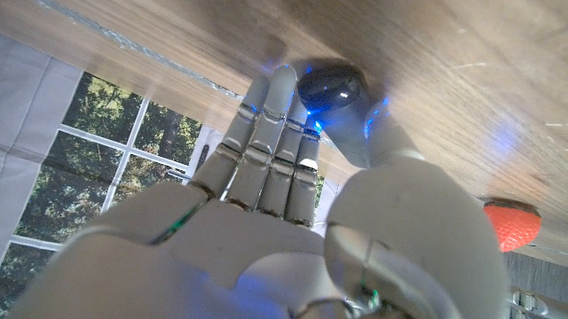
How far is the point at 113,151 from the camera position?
55.7 cm

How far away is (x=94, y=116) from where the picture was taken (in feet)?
1.770

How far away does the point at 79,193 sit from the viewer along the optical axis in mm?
544

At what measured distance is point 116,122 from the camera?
556 millimetres

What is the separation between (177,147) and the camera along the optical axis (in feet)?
1.992

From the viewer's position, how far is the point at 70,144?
20.73 inches

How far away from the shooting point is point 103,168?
0.555m

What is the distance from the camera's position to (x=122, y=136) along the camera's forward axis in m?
0.561

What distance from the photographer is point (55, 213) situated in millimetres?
528

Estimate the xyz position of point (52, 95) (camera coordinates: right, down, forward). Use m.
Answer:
(-0.589, -0.166, 0.499)
